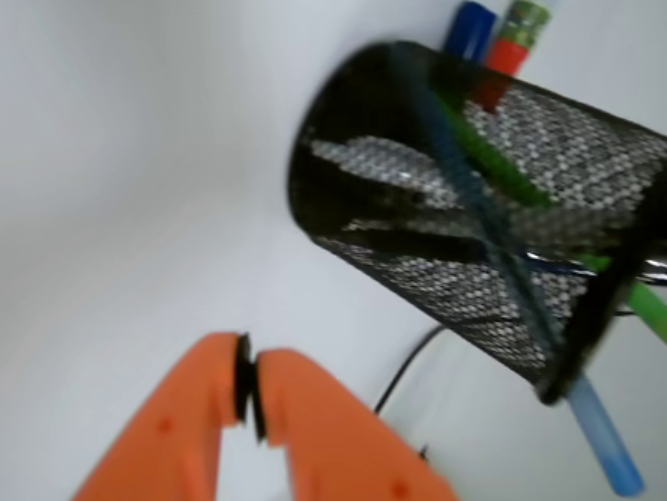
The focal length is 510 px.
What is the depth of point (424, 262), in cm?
16.5
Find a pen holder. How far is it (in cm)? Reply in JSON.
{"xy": [586, 187], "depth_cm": 14.6}
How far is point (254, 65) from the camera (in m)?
0.143
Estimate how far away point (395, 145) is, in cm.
16.8
